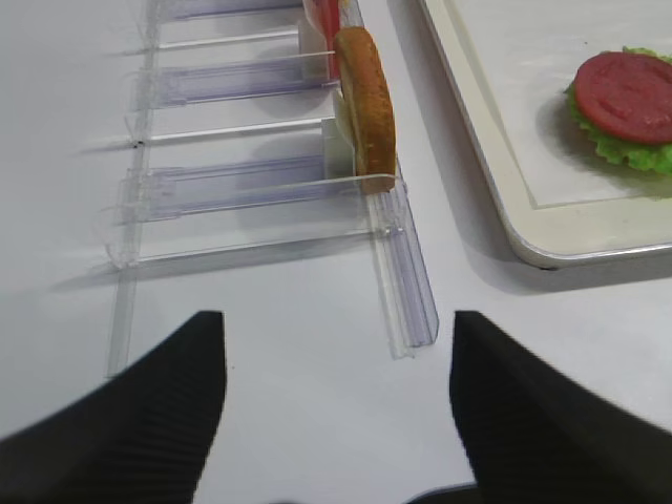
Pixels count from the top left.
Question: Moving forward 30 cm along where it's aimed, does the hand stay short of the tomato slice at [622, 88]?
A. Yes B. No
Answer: B. No

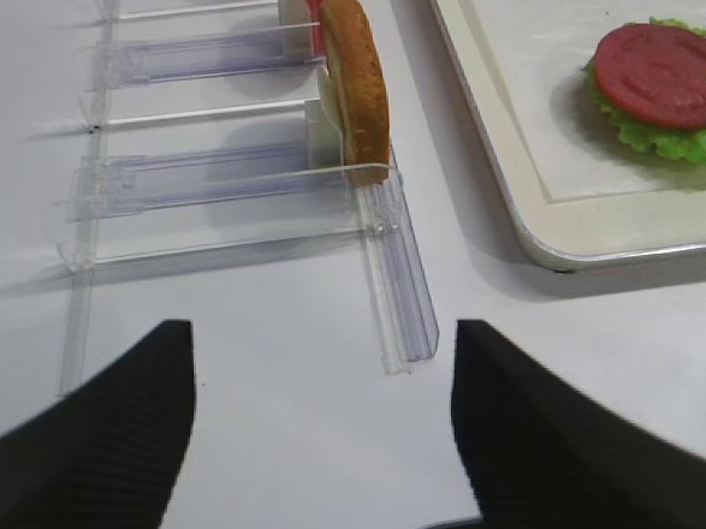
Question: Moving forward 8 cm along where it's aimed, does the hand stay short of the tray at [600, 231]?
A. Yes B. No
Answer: A. Yes

